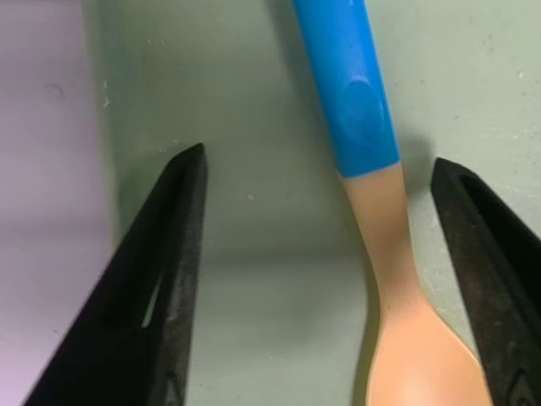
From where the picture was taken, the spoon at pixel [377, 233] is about 123 millimetres away.
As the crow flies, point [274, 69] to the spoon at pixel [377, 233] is 46 millimetres.
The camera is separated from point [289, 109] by 121 millimetres.
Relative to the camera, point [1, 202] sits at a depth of 127 millimetres.
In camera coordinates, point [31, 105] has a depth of 121 millimetres.
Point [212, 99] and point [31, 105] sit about 43 millimetres from each other.
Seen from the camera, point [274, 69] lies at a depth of 118 millimetres.
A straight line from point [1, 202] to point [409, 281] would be 104 millimetres long.
